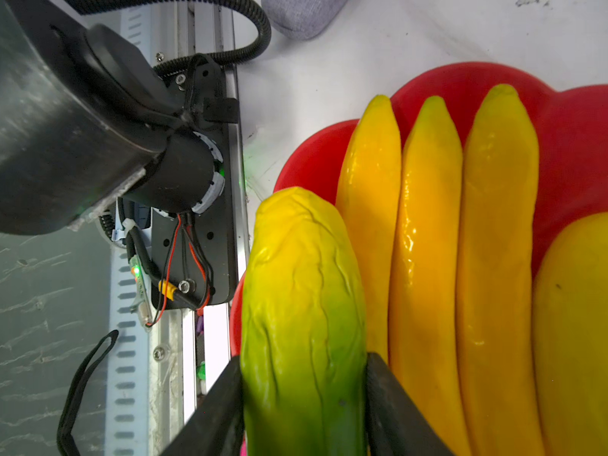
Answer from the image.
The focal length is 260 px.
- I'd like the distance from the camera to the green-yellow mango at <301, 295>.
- approx. 80 millimetres
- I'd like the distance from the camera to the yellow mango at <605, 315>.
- approx. 109 millimetres
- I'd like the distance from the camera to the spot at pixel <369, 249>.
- approx. 124 millimetres
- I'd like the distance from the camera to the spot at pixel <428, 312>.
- approx. 124 millimetres
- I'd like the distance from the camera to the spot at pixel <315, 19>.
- approx. 198 millimetres
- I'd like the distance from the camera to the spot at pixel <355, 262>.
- approx. 93 millimetres
